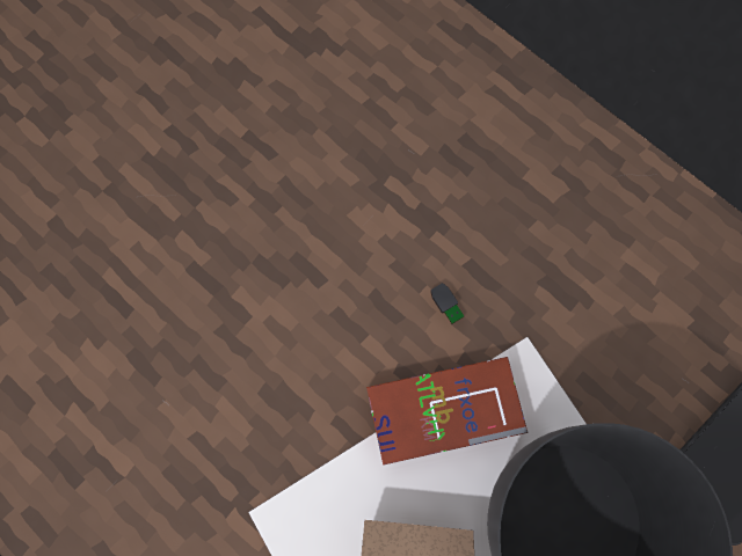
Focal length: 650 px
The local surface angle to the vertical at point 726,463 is 90°.
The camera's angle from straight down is 14°.
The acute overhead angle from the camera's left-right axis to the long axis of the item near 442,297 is 59°.
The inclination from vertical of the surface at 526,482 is 90°.
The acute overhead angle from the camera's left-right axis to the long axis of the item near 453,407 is 12°.
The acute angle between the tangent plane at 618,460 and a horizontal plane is 74°.
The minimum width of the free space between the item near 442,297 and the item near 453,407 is 3.7 cm.
